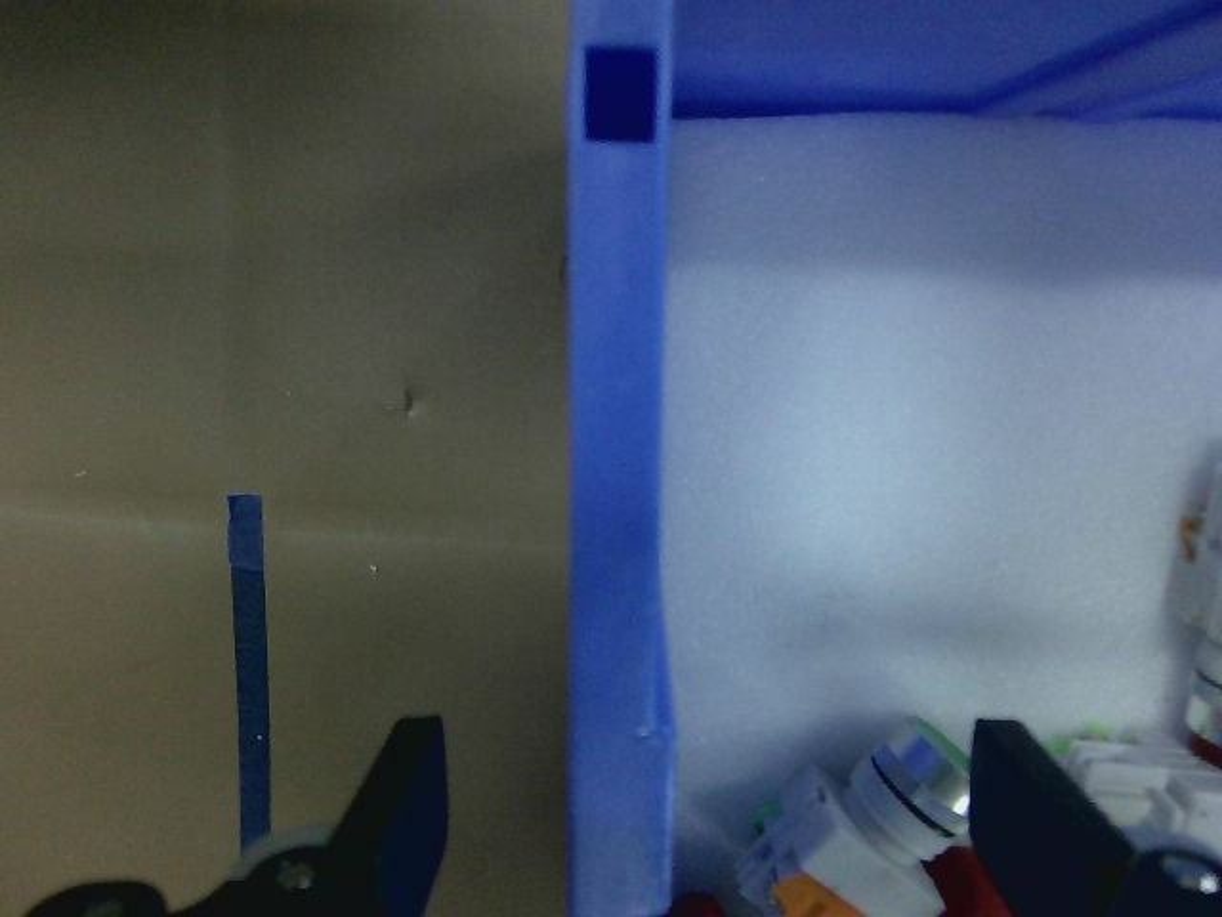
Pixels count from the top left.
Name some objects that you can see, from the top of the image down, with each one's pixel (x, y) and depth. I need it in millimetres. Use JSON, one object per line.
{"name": "blue tape strip", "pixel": [245, 511], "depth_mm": 253}
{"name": "white bottle", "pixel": [865, 841], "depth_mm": 223}

